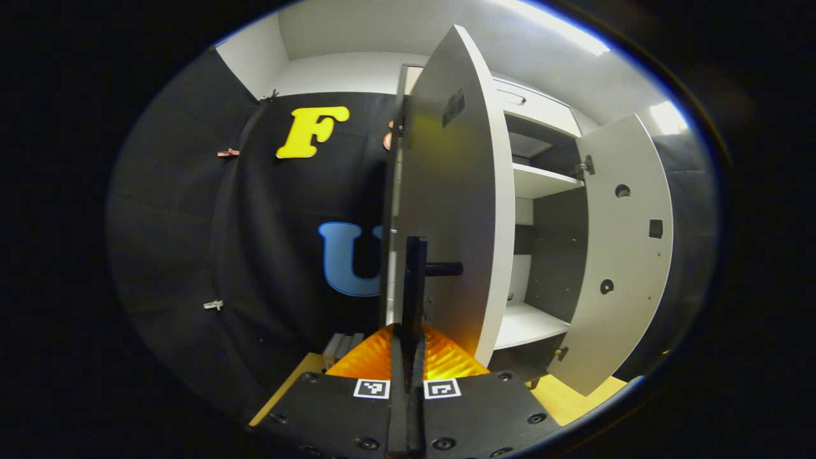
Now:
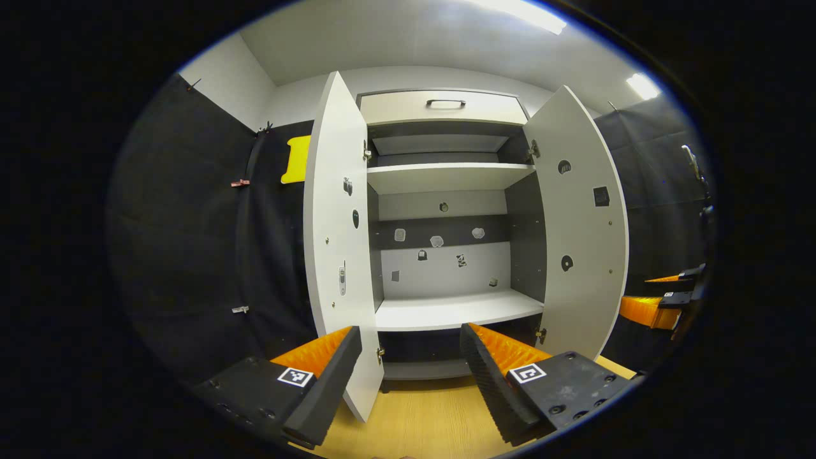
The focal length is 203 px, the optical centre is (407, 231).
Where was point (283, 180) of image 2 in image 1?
[279, 153]
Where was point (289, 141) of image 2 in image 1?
[294, 112]
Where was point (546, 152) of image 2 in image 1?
[601, 171]
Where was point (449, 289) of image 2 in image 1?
hidden
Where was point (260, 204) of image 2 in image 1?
[247, 180]
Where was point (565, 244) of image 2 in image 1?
[608, 267]
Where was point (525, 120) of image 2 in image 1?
[579, 133]
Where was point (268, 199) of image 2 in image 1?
[257, 175]
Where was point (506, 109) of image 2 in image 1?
[561, 117]
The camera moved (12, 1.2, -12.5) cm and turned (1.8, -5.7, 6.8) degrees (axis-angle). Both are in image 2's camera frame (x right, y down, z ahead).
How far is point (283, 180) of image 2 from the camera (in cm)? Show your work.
Same point in image 1: (279, 153)
Lens distortion: too large to triangulate
Depth ≈ 81.6 cm
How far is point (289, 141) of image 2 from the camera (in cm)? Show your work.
Same point in image 1: (294, 112)
Lens distortion: too large to triangulate
Depth ≈ 83.6 cm
